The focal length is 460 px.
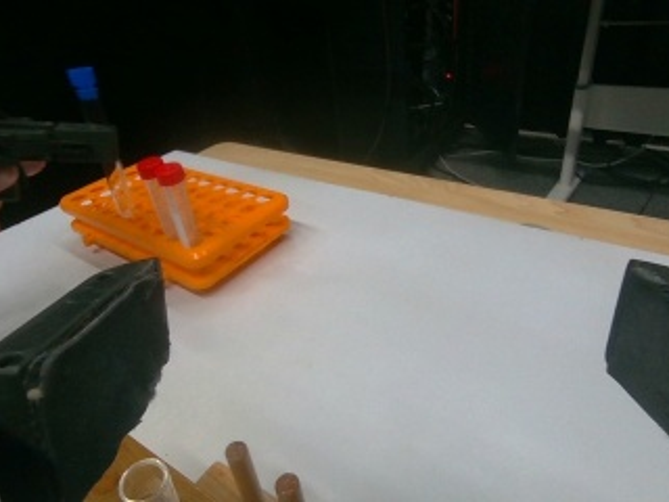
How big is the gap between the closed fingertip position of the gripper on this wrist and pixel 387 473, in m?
0.182

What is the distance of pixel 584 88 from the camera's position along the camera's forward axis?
1.473 m

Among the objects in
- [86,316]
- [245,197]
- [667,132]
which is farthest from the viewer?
[667,132]

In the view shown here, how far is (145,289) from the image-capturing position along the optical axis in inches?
3.13

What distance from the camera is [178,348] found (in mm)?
354

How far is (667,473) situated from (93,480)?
278 millimetres

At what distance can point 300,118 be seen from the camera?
5.822ft

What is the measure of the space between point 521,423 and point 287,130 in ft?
5.593

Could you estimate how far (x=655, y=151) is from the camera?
184.4cm

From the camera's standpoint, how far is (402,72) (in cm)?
158.9

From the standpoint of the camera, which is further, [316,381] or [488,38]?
[488,38]

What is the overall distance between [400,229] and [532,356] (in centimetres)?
19.2

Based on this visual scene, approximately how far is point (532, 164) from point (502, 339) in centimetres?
180.7

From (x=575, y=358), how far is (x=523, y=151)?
193.7 centimetres

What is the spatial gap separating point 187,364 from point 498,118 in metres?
1.723

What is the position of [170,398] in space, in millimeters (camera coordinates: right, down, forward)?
(-113, 101, 313)

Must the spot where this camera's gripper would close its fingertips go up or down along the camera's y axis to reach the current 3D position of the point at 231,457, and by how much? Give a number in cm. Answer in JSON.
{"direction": "down", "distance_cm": 8.0}

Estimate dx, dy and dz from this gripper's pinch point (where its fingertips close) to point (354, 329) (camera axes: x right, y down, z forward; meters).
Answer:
(0.005, 0.054, 0.236)

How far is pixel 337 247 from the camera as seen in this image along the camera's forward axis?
443mm

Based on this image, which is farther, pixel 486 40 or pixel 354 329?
pixel 486 40

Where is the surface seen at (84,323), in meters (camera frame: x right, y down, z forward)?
(-0.036, 0.010, 0.066)

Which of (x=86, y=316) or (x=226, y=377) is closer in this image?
(x=86, y=316)

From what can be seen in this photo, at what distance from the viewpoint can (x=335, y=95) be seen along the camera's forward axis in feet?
5.434

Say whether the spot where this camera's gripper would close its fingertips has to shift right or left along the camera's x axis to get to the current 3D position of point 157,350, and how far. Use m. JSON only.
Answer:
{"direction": "left", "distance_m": 0.043}

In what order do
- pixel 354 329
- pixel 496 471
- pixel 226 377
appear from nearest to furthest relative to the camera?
1. pixel 496 471
2. pixel 226 377
3. pixel 354 329

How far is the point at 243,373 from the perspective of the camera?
0.324m

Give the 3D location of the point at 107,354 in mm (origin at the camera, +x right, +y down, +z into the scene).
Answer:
(-35, 16, 70)
